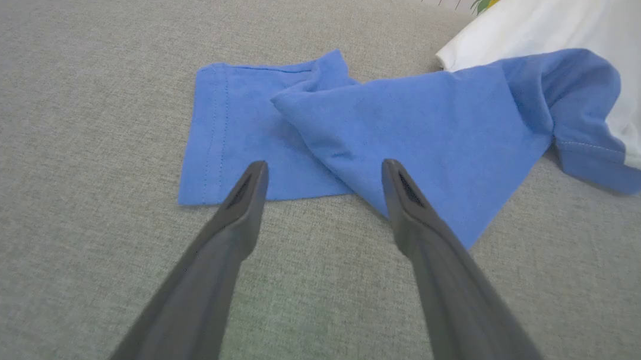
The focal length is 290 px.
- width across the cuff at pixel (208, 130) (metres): 0.021
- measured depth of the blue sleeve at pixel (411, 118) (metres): 0.174
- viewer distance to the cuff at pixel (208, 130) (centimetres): 17.2
